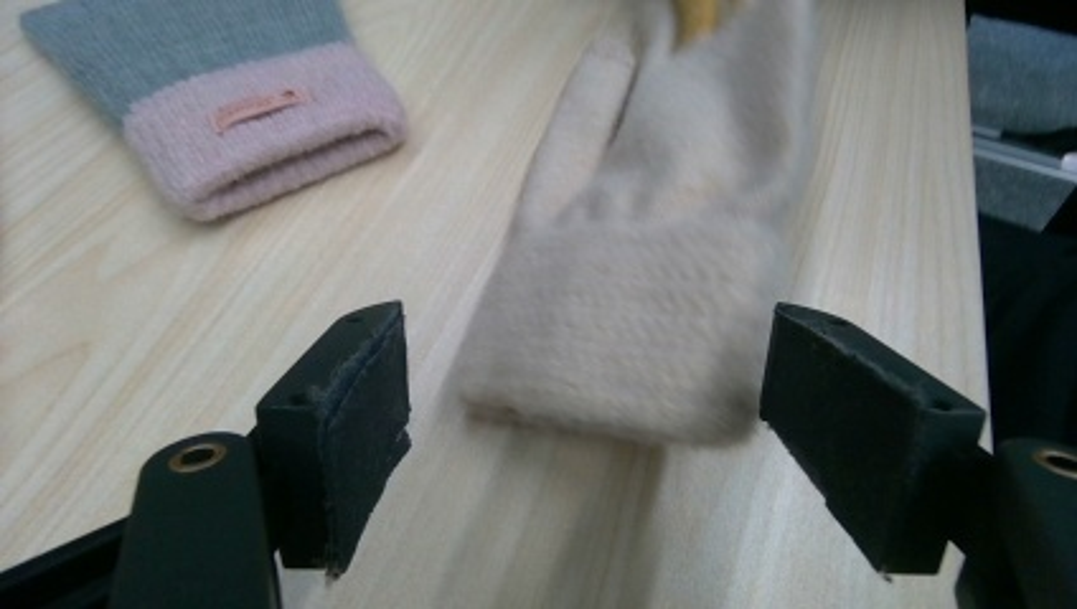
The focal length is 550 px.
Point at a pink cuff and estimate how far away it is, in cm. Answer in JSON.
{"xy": [240, 133], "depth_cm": 17.0}
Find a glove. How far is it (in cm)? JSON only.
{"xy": [245, 95], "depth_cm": 18.2}
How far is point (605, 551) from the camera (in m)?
0.13
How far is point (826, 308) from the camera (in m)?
0.17
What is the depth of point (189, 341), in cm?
15.4
